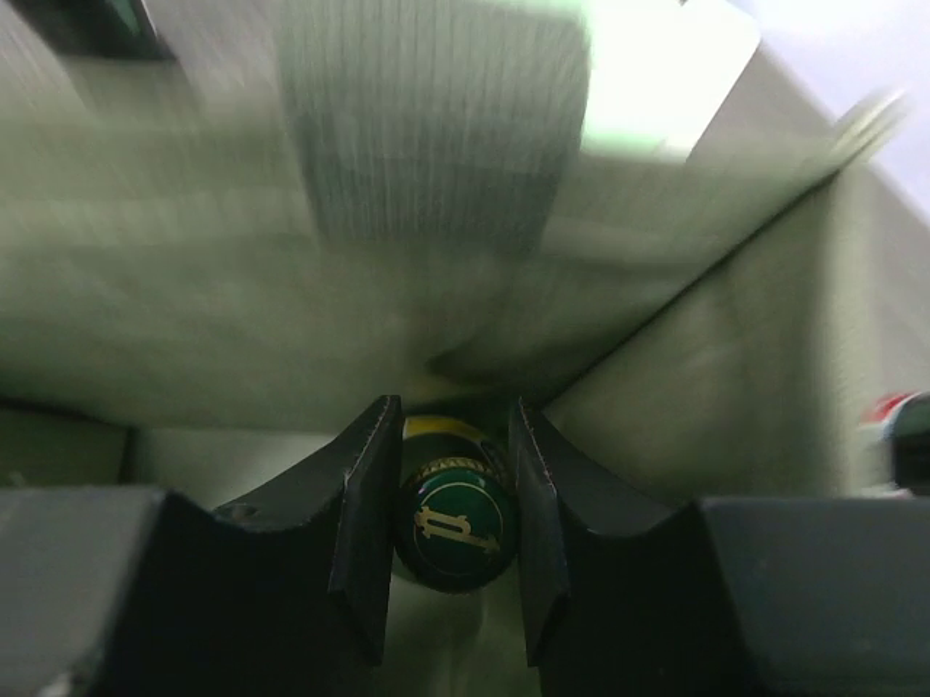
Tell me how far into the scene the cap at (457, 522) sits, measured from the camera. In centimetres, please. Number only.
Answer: 11.3
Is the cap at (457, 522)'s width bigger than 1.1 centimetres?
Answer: yes
